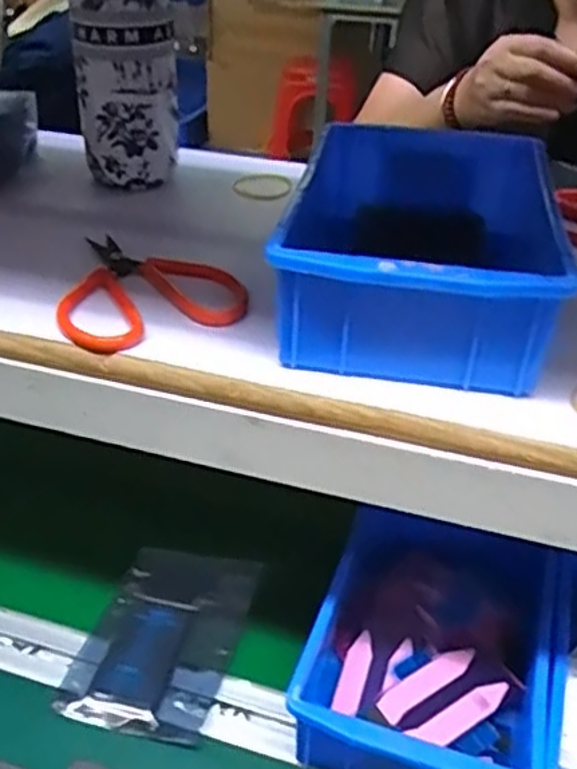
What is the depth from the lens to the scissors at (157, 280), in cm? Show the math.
Opposite edges: (86, 275), (240, 320)
Actual span across the view ≈ 8.9 cm
Span in pixels = √((240 - 86)² + (320 - 275)²) = 160 px
Focal length ≈ 780 px
Depth = focal length · actual span / span in pixels = 780 · 8.9 / 160 = 43.4 cm
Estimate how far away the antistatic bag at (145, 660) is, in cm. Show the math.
Opposite edges: (197, 554), (123, 732)
Actual span across the view ≈ 12.7 cm
Span in pixels = √((197 - 123)² + (732 - 554)²) = 193 px
Depth = focal length · actual span / span in pixels = 780 · 12.7 / 193 = 51.3 cm
